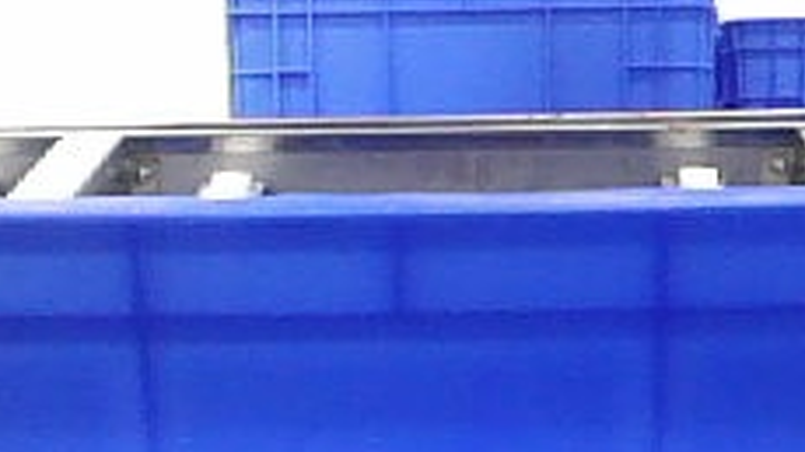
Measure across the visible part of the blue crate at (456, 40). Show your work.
True size ~ 42.2 cm
Opposite edges: (234, 49), (713, 39)
Size in pixels = sqrt((713 - 234)**2 + (49 - 39)**2) = 479 px
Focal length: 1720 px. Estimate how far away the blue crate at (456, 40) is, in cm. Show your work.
Depth = focal length * true size / size in pixels = 1720 * 42.2 / 479 = 151.5 cm
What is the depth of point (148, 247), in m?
0.456
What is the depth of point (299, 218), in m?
0.452
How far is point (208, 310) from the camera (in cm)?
46.2
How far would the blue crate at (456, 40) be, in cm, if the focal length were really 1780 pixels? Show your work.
Depth = focal length * true size / size in pixels = 1780 * 42.2 / 479 = 156.8 cm
